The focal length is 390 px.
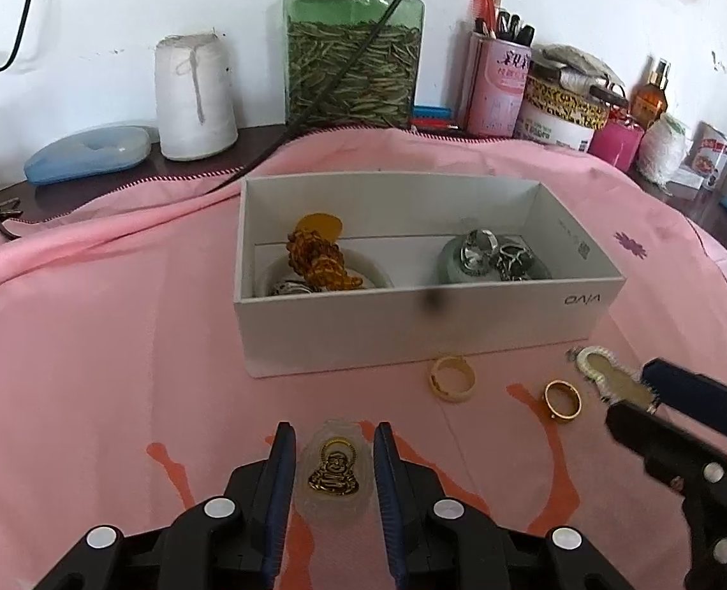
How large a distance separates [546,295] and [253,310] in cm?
12.4

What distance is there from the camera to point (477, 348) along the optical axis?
18.0cm

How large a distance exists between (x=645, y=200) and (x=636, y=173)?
15.5 cm

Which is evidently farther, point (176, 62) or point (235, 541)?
point (176, 62)

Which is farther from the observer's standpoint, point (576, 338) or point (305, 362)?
point (576, 338)

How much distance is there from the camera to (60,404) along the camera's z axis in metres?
0.139

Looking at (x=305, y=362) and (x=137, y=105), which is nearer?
(x=305, y=362)

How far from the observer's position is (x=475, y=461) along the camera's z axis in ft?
0.475

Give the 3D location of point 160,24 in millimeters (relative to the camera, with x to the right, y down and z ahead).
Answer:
(-184, -268, 272)

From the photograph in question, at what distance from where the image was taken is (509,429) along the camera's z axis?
0.513ft

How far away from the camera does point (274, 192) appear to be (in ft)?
0.669

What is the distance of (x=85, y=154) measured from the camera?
29.6cm

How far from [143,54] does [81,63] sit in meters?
0.069

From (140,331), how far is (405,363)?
13.2 cm

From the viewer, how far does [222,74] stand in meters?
0.291

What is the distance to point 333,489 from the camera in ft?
0.385

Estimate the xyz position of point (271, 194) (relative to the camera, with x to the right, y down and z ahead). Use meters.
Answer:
(-0.049, -0.055, 0.204)
